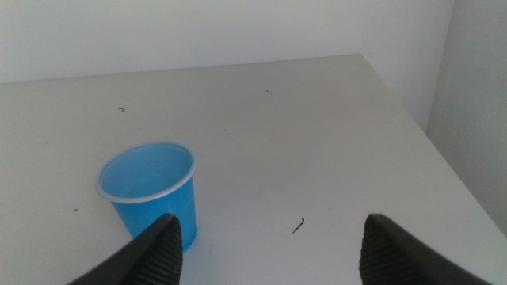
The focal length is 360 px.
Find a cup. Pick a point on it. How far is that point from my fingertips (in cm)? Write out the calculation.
Where the fingertips would meet: pixel (273, 237), depth ≈ 11.9 cm
Cup: pixel (143, 181), depth ≈ 29.5 cm
Forward = object depth - fingertip depth = 29.5 - 11.9 = 17.6 cm
Right of the fingertips ≈ -9.7 cm
Down from the fingertips ≈ 0.1 cm
Distance = √(forward² + right² + down²) = √(17.6² + (-9.7)² + 0.1²) = 20.1 cm
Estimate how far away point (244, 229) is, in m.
0.310
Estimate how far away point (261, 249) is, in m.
0.291
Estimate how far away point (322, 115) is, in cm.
46.1
